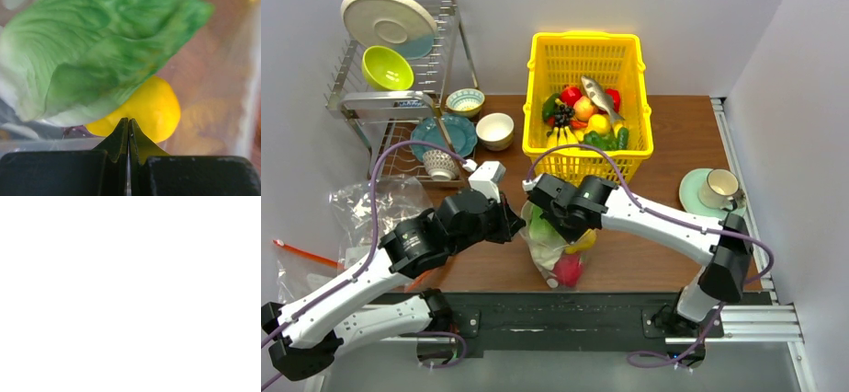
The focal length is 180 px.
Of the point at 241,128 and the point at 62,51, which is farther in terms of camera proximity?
the point at 241,128

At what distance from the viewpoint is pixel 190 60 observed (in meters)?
0.29

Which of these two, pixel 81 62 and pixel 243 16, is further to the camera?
pixel 243 16

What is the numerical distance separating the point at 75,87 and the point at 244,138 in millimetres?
428

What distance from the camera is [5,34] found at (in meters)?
0.11

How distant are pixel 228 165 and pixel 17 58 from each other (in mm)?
131

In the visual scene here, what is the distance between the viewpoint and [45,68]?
114mm

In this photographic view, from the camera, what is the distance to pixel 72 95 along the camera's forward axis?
0.12 m

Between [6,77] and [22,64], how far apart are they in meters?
0.02

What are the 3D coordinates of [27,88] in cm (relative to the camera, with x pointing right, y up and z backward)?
(-7.3, 0.7, -12.4)

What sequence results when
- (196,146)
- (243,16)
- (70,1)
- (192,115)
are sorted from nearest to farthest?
(70,1) < (243,16) < (192,115) < (196,146)

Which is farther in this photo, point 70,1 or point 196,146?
point 196,146

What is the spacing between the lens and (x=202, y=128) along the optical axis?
1.215 ft

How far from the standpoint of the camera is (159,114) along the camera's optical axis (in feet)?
0.50

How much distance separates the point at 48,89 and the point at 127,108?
64 millimetres

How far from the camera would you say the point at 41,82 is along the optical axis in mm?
118

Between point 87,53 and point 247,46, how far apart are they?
0.973ft

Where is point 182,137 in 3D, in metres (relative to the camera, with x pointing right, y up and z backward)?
(0.110, -0.084, -0.375)

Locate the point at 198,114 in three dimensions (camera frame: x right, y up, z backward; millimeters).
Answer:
(135, -32, -351)

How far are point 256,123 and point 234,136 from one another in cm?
5.4

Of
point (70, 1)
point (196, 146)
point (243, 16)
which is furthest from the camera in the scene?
point (196, 146)

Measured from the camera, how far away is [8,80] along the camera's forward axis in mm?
126

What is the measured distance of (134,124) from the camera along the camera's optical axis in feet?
0.41
